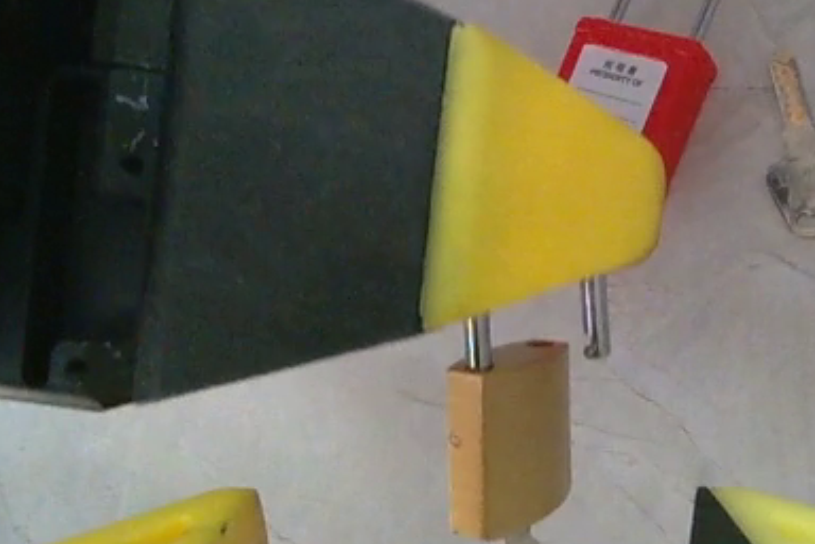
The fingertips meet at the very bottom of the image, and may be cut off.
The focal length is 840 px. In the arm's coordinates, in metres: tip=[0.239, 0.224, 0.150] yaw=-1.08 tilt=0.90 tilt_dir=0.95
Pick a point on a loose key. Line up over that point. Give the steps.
Loose key: at (811, 175)
Where the gripper would land: (749, 507)
Offset right in the picture ≈ 0.025 m
Offset up in the picture ≈ 0.082 m
Picture right, in the arm's axes = (cos(yaw), sin(yaw)) = (cos(-1.08), sin(-1.08)) = (0.471, -0.882)
Picture up, in the arm's axes = (-sin(yaw), cos(yaw)) = (0.882, 0.471)
Move = offset right × picture right + offset up × picture up = 0.025 × (0.471, -0.882) + 0.082 × (0.882, 0.471) = (0.084, 0.017) m
New position = tip + move = (0.239, 0.224) + (0.084, 0.017) = (0.323, 0.241) m
Distance to move = √(0.084² + 0.017²) = 0.086 m
Lined up before moving (within 0.02 m)? 0.086 ≥ 0.02, so no
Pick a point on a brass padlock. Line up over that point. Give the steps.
Brass padlock: at (510, 440)
Where the gripper would land: (749, 507)
Offset right in the picture ≈ -0.008 m
Offset up in the picture ≈ 0.011 m
Picture right, in the arm's axes = (cos(yaw), sin(yaw)) = (cos(-1.08), sin(-1.08)) = (0.471, -0.882)
Picture up, in the arm's axes = (-sin(yaw), cos(yaw)) = (0.882, 0.471)
Move = offset right × picture right + offset up × picture up = -0.008 × (0.471, -0.882) + 0.011 × (0.882, 0.471) = (0.006, 0.012) m
New position = tip + move = (0.239, 0.224) + (0.006, 0.012) = (0.245, 0.236) m
Distance to move = √(0.006² + 0.012²) = 0.013 m
Lined up before moving (within 0.02 m)? 0.013 < 0.02, so yes
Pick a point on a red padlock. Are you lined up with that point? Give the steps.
Red padlock: at (642, 81)
Where the gripper would land: (749, 507)
Offset right in the picture ≈ -0.013 m
Offset up in the picture ≈ 0.110 m
Picture right, in the arm's axes = (cos(yaw), sin(yaw)) = (cos(-1.08), sin(-1.08)) = (0.471, -0.882)
Picture up, in the arm's axes = (-sin(yaw), cos(yaw)) = (0.882, 0.471)
Move = offset right × picture right + offset up × picture up = -0.013 × (0.471, -0.882) + 0.110 × (0.882, 0.471) = (0.091, 0.063) m
New position = tip + move = (0.239, 0.224) + (0.091, 0.063) = (0.330, 0.287) m
Distance to move = √(0.091² + 0.063²) = 0.111 m
Lined up (within 0.02 m)? 0.111 ≥ 0.02, so no
